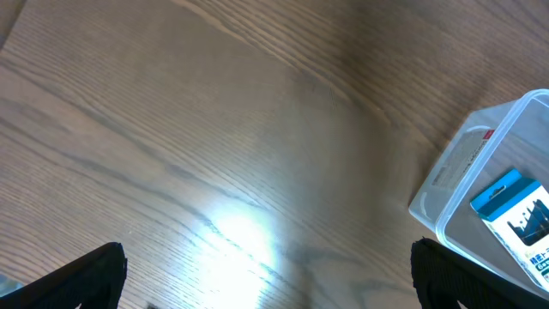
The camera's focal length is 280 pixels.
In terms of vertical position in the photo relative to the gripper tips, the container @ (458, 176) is further up.
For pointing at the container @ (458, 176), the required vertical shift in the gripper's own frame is down.
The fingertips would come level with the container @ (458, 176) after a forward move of 7.3 inches.
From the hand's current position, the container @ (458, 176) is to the right.
